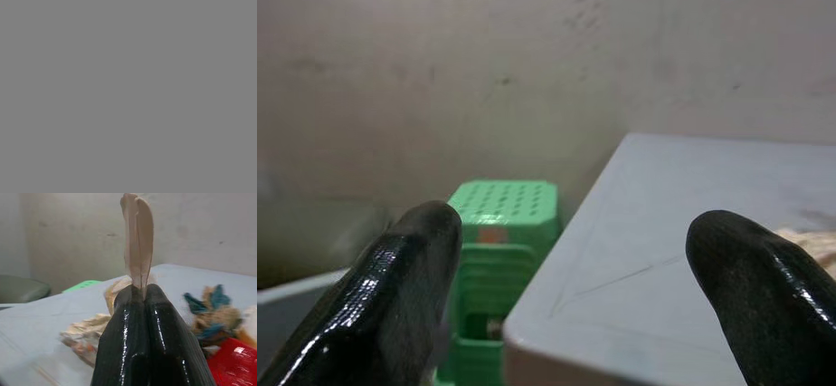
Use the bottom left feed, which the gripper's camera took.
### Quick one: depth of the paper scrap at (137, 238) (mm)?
84 mm.

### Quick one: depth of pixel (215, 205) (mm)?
775 mm.

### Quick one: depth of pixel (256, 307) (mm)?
291 mm.

